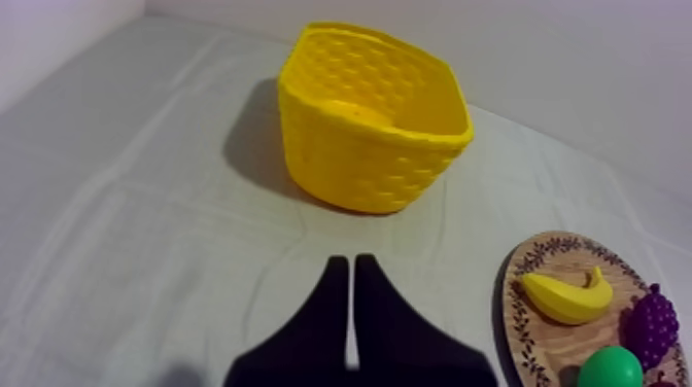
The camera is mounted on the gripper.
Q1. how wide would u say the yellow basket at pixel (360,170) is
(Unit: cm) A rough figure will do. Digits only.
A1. 18

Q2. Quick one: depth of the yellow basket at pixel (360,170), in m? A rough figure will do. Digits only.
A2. 0.35

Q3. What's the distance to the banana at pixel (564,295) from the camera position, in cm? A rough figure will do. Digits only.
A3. 35

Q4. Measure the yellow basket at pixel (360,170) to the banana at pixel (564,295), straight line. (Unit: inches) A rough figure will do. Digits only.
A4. 9

